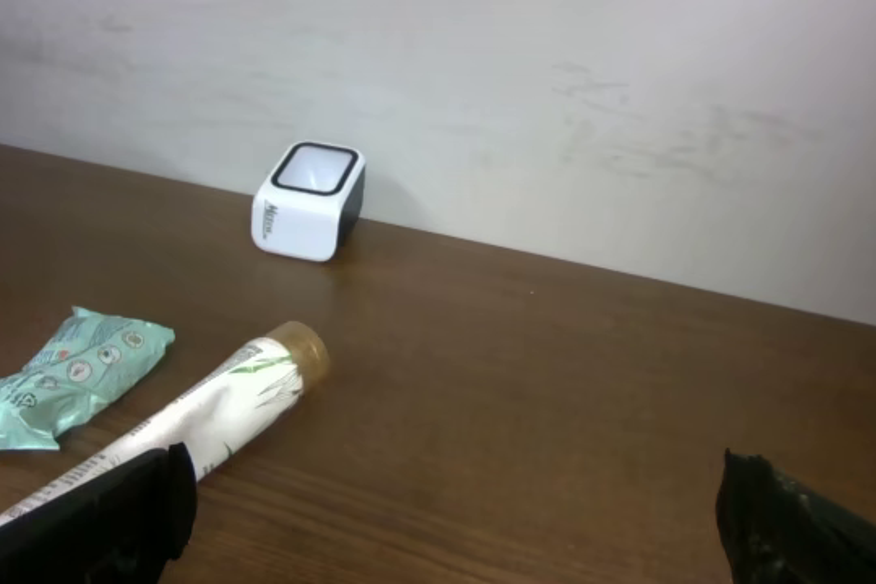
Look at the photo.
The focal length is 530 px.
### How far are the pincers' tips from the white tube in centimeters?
22.5

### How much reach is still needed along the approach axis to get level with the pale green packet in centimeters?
11.9

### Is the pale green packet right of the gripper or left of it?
left

